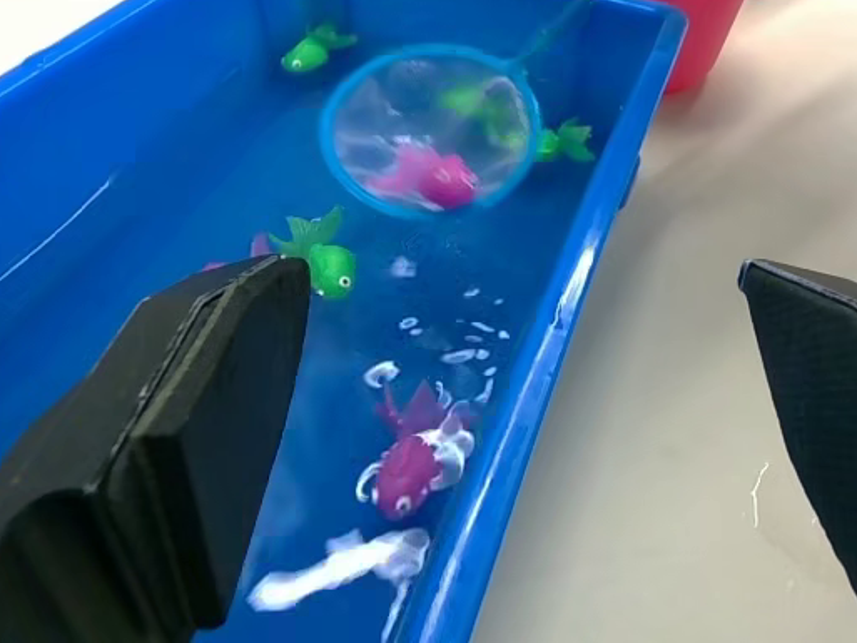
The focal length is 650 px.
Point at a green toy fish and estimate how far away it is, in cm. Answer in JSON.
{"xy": [311, 54], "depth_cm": 30.3}
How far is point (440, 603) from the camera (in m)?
0.111
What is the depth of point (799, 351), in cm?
8.2
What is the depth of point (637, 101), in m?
0.205
